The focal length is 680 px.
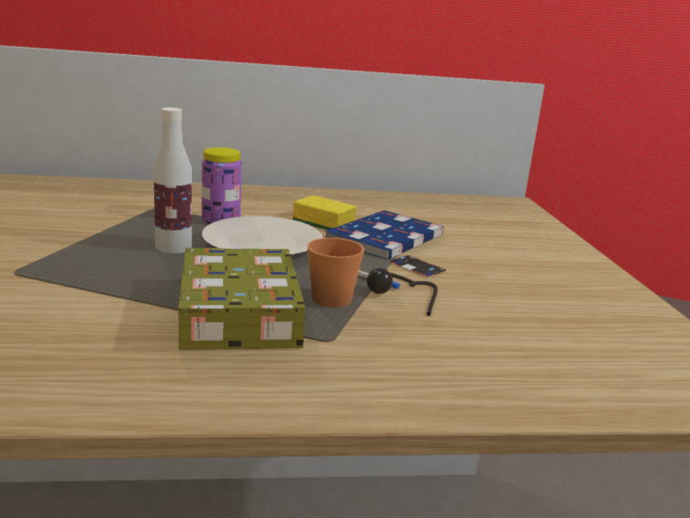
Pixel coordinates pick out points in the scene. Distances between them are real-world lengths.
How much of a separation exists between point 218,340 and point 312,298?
7.90 inches

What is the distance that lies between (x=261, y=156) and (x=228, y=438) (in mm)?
1021

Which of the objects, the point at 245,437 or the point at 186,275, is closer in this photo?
the point at 245,437

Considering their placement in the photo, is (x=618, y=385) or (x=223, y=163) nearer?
(x=618, y=385)

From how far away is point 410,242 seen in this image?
123.1 centimetres

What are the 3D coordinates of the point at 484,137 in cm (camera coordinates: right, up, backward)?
(34.1, 29.6, -165.4)

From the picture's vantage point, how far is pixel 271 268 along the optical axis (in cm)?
94.7

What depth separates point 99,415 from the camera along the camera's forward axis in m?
0.695

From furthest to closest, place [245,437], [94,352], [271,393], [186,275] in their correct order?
[186,275] > [94,352] > [271,393] > [245,437]

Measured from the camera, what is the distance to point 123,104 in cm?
153.0

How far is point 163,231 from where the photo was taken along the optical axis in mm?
1117

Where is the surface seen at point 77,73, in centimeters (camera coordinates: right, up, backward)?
(-58.5, 40.5, -149.6)

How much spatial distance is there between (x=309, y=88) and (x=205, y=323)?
0.883 metres

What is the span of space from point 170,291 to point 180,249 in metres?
0.160

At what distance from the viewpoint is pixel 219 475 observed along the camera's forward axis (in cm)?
191.8

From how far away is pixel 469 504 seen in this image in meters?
1.897

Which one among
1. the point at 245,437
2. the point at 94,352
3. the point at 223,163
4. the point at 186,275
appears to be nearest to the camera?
the point at 245,437

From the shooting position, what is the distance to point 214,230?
1205 millimetres

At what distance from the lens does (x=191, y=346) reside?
0.828m

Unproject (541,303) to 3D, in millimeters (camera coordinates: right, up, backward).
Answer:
(306, -69, -1055)

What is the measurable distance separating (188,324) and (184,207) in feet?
1.131

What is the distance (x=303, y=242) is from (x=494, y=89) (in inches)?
27.52
